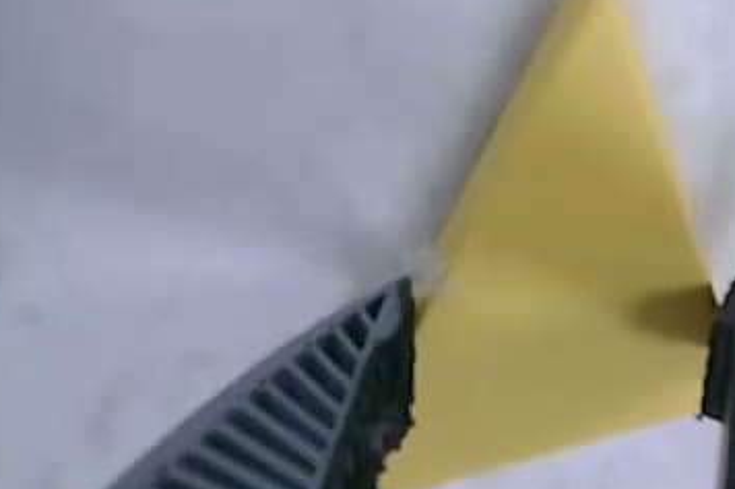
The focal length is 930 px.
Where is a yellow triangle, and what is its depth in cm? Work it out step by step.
Position in the image: (562, 333)
Opposite edges: (453, 215), (705, 271)
Apparent size = √((705 − 453)² + (271 − 215)²) = 258 px
True size ≈ 3.3 cm
Distance from the camera = focal length × true size / apparent size = 930 × 3.3 / 258 = 11.9 cm
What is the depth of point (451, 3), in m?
0.112
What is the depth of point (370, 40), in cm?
11.5
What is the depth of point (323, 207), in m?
0.130
